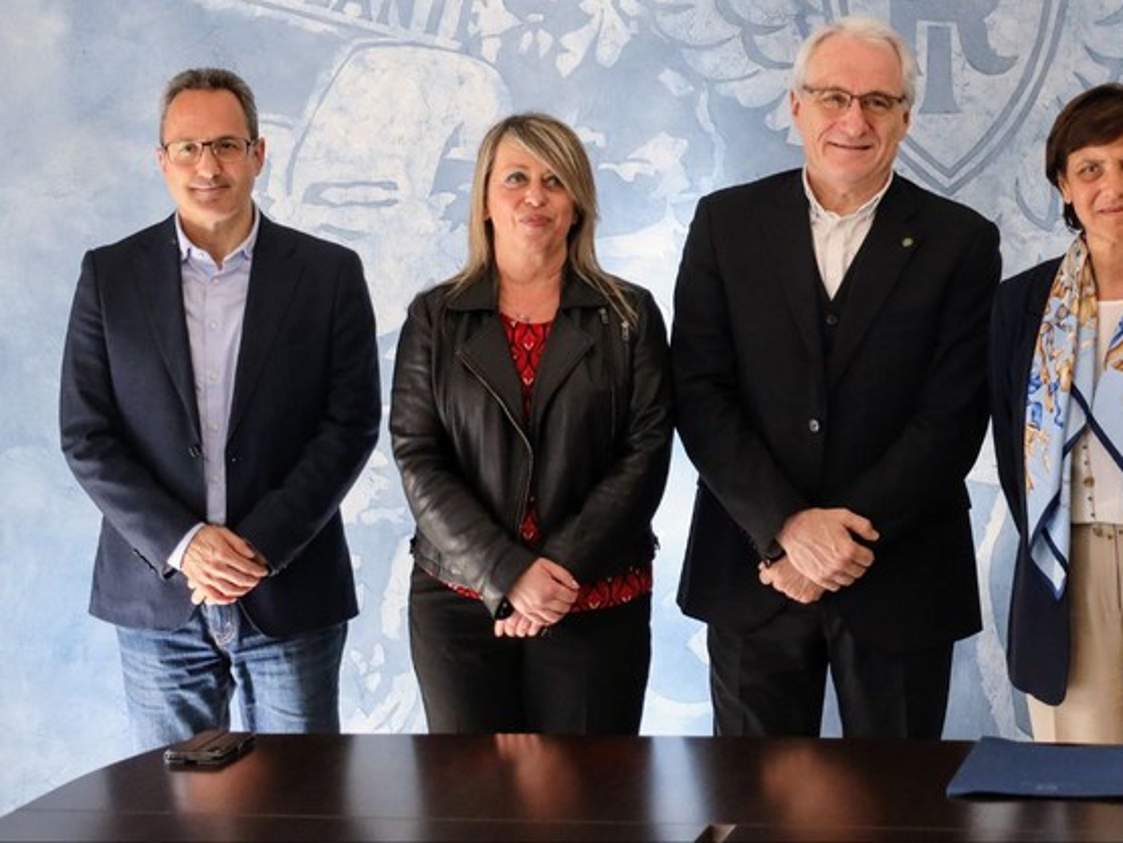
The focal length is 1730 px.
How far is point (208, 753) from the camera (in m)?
2.457
